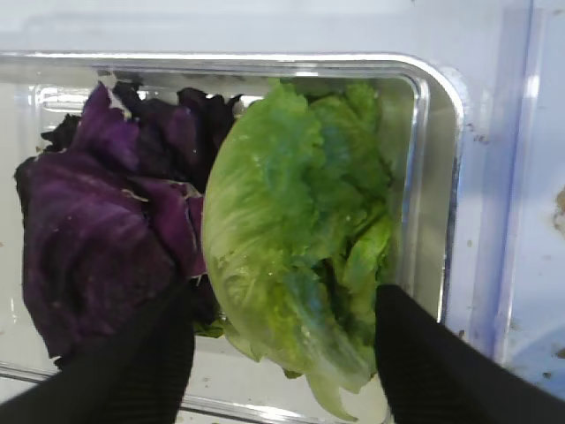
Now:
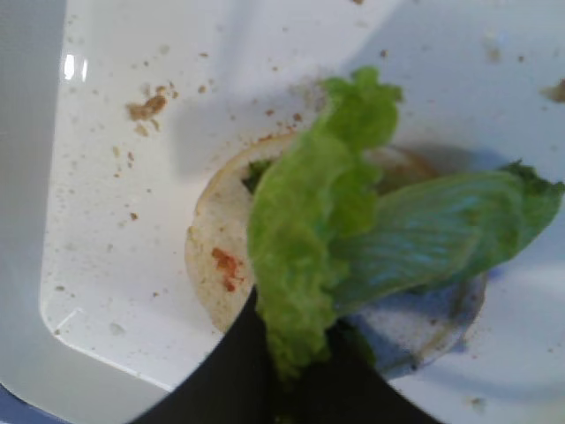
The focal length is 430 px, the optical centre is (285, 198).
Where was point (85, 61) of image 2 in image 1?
out of view
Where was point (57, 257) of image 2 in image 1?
out of view
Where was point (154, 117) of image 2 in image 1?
out of view
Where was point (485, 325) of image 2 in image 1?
out of view
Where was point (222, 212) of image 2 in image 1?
out of view
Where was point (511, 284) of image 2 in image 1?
out of view
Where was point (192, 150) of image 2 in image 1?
out of view
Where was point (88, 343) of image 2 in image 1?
out of view
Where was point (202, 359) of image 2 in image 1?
on the gripper
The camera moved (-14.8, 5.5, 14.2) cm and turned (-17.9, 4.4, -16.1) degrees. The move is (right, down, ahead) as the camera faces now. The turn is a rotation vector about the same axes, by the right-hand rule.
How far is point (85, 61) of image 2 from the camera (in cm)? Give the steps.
Same point in image 1: out of view, so can't triangulate
Depth by eye ≈ 13.5 cm
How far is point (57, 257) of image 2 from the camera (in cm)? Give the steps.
Same point in image 1: out of view, so can't triangulate
Depth by eye ≈ 17.0 cm
